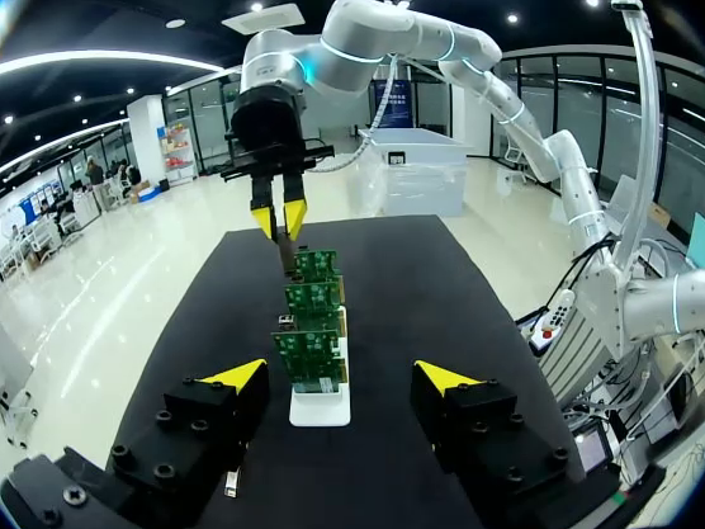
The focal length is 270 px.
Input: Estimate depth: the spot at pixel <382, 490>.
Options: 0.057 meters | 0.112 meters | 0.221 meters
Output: 0.221 meters
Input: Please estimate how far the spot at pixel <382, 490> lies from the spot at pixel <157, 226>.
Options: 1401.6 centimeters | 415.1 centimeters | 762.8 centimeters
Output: 415.1 centimeters
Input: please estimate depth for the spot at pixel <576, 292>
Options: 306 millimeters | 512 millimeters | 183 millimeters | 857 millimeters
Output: 512 millimeters
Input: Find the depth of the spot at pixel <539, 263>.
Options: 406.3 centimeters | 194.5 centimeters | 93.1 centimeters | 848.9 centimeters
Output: 194.5 centimeters
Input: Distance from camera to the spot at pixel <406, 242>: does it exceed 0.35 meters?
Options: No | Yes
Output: Yes
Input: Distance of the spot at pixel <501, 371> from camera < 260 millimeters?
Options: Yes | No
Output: No
